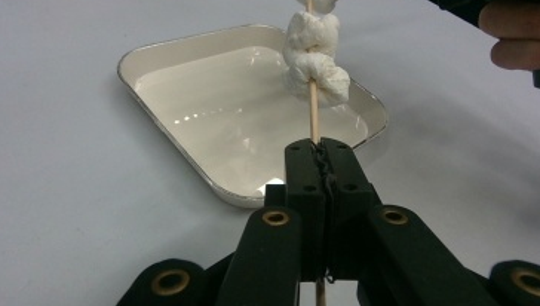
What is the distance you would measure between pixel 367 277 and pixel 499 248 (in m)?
0.173

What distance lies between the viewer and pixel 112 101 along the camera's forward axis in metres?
0.218

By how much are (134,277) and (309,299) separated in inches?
3.20

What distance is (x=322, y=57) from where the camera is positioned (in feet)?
0.485

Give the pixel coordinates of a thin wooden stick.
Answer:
[313, 112]

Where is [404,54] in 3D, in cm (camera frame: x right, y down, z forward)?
(14.8, -10.9, 34.9)

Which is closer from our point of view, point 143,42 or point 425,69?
point 143,42

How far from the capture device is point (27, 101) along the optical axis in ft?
0.670

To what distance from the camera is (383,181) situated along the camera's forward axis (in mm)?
214

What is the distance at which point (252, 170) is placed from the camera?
0.649 feet

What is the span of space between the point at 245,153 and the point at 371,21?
0.283 m

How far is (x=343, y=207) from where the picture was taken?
0.078 meters

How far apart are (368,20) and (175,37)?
0.786 ft

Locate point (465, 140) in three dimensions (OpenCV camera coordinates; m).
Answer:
(0.165, -0.011, 0.264)

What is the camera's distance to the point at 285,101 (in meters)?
0.250

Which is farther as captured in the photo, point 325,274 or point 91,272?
point 91,272

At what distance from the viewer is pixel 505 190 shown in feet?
0.758
